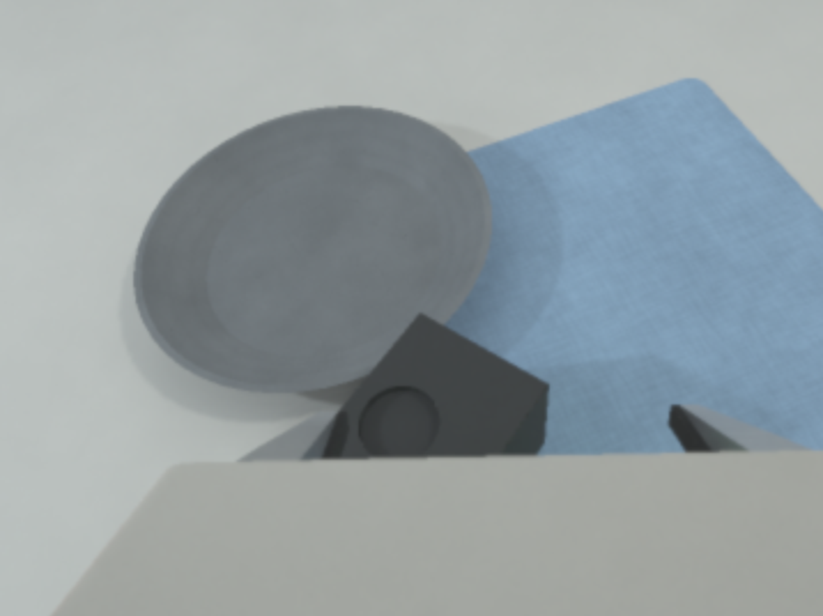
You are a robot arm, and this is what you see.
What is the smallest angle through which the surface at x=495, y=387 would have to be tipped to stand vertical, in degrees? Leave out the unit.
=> 90
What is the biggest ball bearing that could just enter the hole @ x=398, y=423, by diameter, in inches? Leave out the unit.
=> 1
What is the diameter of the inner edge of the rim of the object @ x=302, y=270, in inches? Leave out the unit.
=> 6
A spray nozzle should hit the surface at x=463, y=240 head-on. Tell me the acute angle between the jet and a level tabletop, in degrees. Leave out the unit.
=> 52
